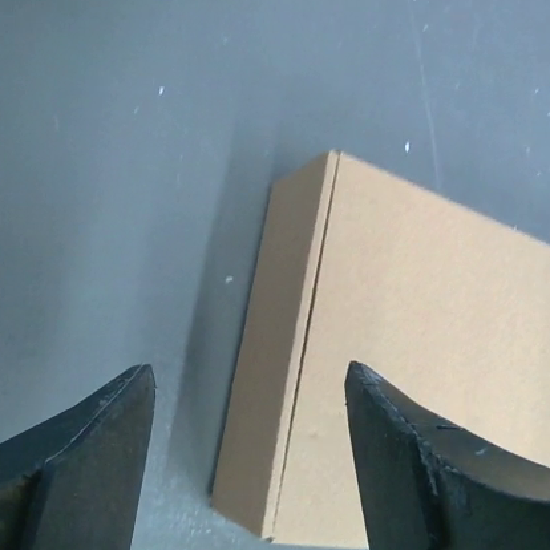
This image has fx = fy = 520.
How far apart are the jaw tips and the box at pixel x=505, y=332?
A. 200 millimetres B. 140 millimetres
A
